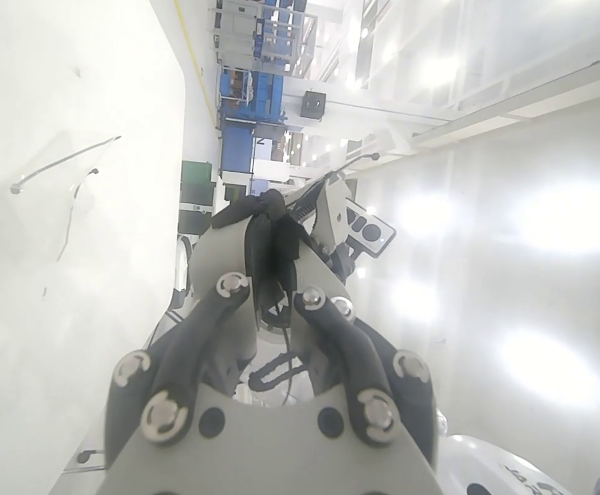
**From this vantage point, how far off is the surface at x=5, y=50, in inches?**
6.3 in

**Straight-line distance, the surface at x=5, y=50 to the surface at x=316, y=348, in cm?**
27.1 cm

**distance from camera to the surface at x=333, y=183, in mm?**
175 mm

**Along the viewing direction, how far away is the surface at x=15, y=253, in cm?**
19.1 cm

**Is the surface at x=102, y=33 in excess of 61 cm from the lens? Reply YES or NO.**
NO

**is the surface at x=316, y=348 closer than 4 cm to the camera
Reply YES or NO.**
NO

